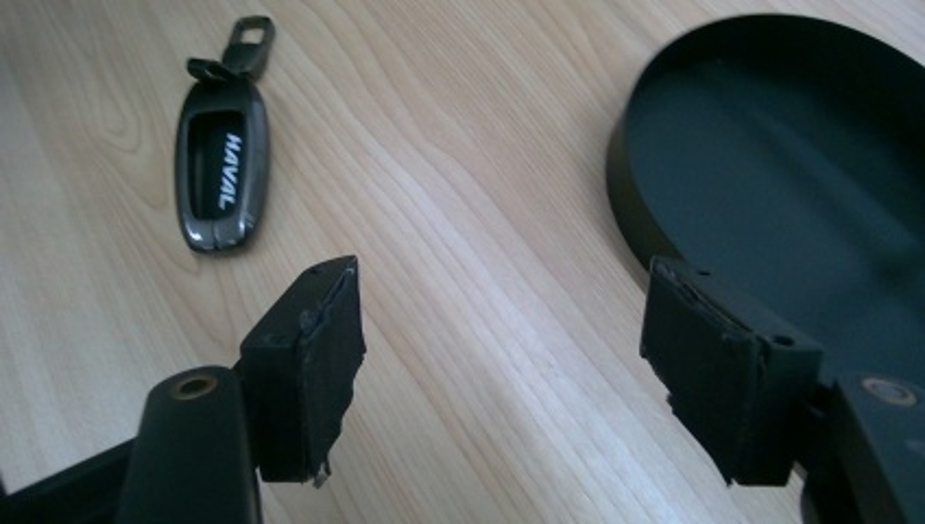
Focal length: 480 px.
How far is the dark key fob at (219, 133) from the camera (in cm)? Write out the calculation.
Physical size ≈ 3.9 cm
Endpoints: (178, 132), (267, 135)
Size in the image = √((267 − 178)² + (135 − 132)²) = 89 px
Depth = focal length × physical size / size in the image = 480 × 3.9 / 89 = 21.0 cm
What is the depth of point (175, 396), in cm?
6.4
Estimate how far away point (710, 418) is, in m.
0.077
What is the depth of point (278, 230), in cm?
21.6
